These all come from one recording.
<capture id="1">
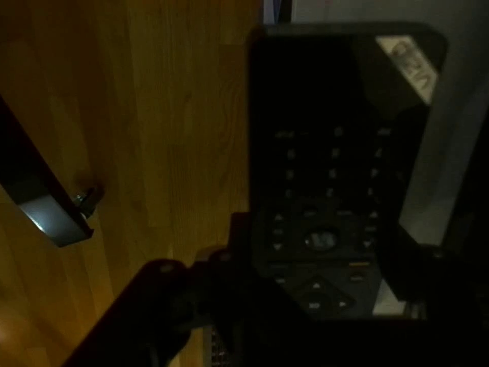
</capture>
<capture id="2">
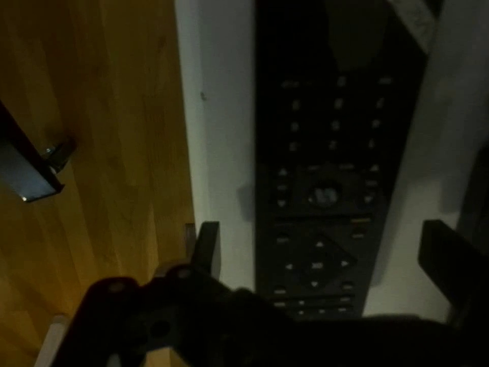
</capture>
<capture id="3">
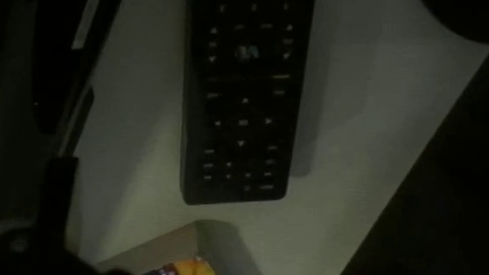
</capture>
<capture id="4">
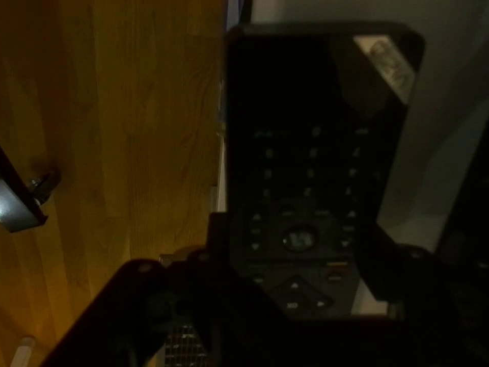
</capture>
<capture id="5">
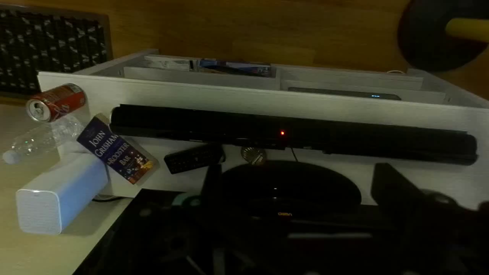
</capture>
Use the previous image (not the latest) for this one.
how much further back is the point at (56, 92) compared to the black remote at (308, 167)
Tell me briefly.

The point at (56, 92) sits 585 mm further back.

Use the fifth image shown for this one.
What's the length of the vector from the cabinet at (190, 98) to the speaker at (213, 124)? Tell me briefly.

Best guess: 104 mm.

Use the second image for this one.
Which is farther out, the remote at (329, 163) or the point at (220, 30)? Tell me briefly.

The remote at (329, 163) sits farther back.

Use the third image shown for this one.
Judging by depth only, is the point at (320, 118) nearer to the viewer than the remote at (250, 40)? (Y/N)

N

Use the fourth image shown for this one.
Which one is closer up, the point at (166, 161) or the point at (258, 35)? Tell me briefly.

The point at (258, 35) is nearer.

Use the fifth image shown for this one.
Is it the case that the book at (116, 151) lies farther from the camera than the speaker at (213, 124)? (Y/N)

Y

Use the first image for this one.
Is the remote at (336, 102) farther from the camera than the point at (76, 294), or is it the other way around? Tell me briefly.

The point at (76, 294) is further away.

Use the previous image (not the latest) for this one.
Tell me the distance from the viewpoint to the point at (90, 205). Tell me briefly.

Roughly 854 mm.

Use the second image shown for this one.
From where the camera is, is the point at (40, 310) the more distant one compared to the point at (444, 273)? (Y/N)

Y

